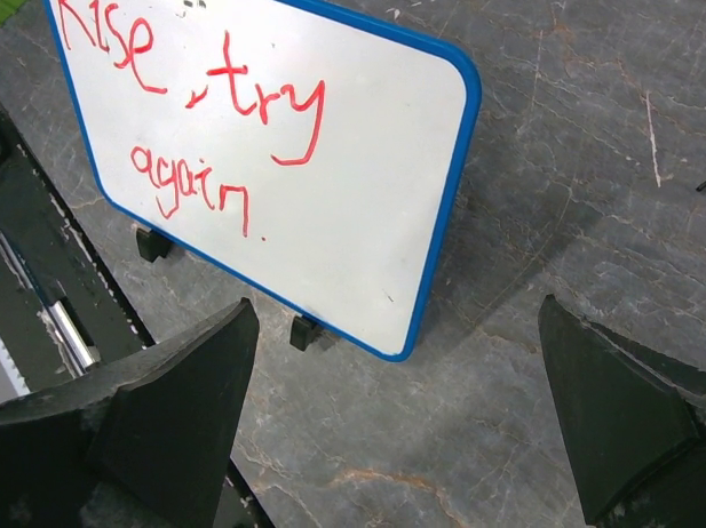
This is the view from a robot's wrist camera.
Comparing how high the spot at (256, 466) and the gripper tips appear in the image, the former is lower.
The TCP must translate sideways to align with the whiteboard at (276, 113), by 7 cm to the left.
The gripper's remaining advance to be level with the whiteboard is 15 cm.
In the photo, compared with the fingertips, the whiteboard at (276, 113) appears higher.
